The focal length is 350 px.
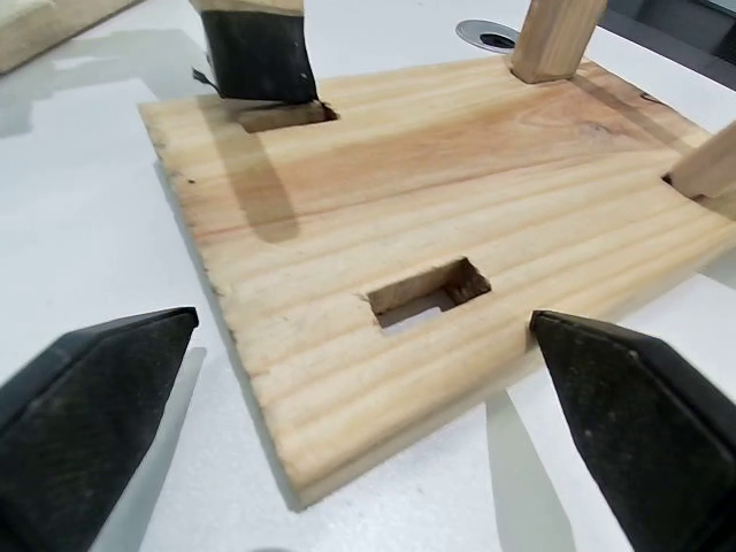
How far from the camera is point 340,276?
9.4 centimetres

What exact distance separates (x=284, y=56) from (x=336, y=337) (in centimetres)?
11.1

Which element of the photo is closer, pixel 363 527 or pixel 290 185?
pixel 363 527

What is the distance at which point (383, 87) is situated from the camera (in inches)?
6.21

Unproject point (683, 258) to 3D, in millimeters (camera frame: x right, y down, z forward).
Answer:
(108, -13, 119)

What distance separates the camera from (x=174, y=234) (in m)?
0.127

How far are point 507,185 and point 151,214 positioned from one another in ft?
0.428

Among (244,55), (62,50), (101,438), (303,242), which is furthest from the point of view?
(62,50)

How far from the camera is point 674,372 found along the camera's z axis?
58 millimetres

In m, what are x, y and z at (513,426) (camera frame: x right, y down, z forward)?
(0.043, 0.038, 0.102)

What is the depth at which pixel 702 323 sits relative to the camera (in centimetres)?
13.1

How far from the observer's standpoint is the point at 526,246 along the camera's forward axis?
0.110 metres

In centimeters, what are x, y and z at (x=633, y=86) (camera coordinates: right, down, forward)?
(14.3, -11.2, 18.6)

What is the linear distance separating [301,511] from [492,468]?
0.050m

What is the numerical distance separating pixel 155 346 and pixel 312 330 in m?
0.034

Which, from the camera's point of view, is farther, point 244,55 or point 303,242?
point 244,55

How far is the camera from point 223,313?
0.279ft

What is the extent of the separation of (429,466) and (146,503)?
67 mm

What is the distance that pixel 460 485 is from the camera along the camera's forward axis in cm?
9.0

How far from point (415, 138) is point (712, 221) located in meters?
0.116

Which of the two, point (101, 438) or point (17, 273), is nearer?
point (101, 438)

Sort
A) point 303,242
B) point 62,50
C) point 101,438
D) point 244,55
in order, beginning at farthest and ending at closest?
1. point 62,50
2. point 244,55
3. point 303,242
4. point 101,438

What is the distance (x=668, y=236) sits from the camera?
0.406ft
